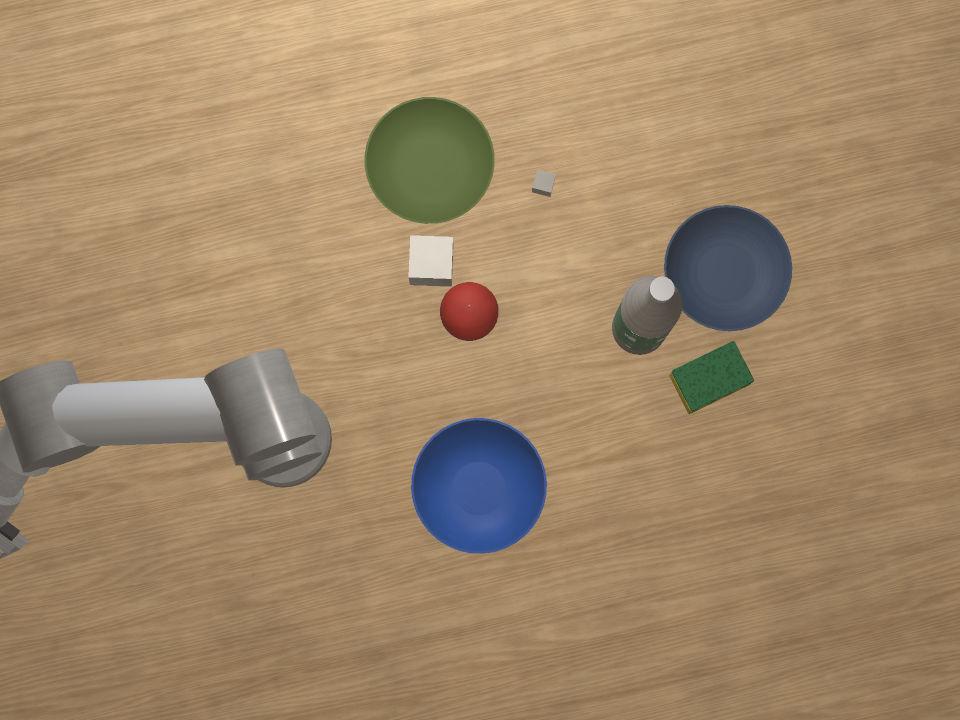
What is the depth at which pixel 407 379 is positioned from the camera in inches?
97.89

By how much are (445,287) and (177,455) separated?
1.424 feet

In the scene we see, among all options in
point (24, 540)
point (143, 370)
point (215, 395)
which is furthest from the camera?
point (143, 370)

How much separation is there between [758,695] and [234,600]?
2.355ft

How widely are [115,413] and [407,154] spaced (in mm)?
618

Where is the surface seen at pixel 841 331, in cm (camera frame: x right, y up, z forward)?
(50.0, 3.9, 249.9)

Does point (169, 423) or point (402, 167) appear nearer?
point (169, 423)

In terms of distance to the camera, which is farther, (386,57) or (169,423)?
(386,57)

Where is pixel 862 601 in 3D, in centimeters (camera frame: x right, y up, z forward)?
(51.8, -32.7, 244.7)

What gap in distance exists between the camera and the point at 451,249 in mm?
2453

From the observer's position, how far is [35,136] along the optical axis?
2.532 metres

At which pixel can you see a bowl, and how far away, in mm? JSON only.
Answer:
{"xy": [729, 267], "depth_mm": 2507}

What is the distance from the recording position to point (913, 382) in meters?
2.490

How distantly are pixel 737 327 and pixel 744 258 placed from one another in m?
0.108

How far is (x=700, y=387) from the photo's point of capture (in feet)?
8.031

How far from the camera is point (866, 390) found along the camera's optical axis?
2488mm

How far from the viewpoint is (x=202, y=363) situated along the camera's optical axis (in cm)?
248.8

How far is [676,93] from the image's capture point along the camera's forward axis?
100.22 inches
